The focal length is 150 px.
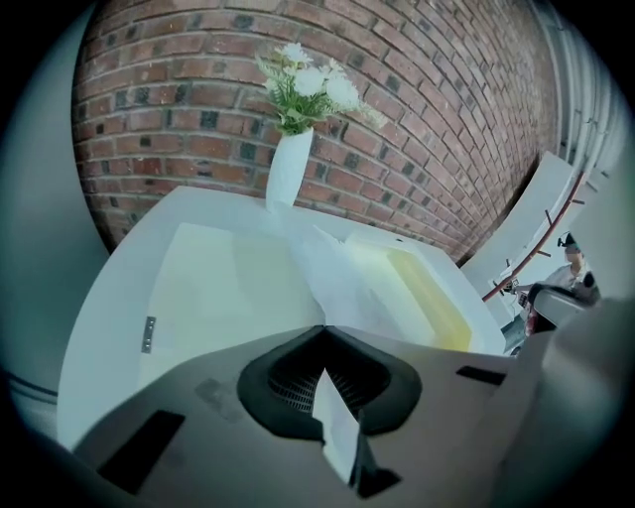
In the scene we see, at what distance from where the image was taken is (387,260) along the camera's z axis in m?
0.368

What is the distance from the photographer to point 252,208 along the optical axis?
32.6cm

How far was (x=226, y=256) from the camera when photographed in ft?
0.651

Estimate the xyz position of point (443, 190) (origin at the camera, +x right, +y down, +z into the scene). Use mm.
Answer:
(501, -250, 487)

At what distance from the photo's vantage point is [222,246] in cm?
20.7

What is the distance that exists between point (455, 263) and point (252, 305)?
1.574m

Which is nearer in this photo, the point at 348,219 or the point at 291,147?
the point at 291,147

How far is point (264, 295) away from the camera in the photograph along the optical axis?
182 mm

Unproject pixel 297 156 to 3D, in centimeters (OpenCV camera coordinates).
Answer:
(-4.5, -18.8, 26.3)

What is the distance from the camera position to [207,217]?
9.90 inches

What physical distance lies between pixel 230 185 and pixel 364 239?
0.355 m

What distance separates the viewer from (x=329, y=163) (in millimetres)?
355

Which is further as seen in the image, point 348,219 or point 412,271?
point 348,219

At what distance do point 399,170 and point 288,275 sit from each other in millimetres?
449

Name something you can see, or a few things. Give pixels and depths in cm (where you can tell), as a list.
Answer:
- sheet (333,272)
- folder (428,287): 29.6 cm

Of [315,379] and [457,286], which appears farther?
[457,286]

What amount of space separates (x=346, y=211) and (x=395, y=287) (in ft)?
0.920

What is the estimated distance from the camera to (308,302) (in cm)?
20.0
